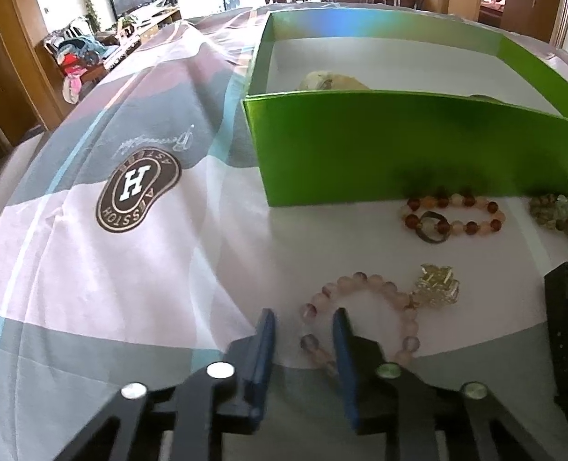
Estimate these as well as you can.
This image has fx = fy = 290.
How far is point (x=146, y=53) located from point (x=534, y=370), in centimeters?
~69.4 cm

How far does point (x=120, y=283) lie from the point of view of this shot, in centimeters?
~15.2 cm

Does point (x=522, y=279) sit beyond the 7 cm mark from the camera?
yes

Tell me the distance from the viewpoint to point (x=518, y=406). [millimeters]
~85 mm

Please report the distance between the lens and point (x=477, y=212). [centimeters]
~15.3 cm

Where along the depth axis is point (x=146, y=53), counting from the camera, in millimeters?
~450 mm

